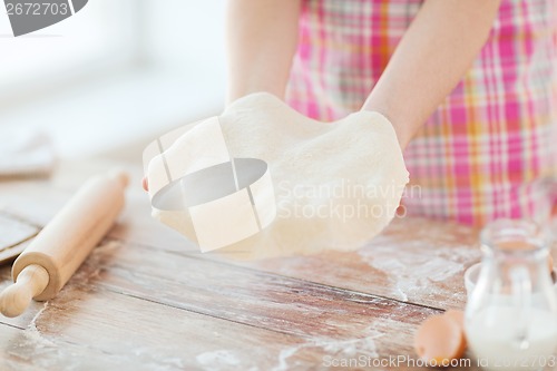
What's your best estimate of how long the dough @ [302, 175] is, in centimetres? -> ~29.0 centimetres
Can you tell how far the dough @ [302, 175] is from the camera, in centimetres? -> ~144.2 centimetres
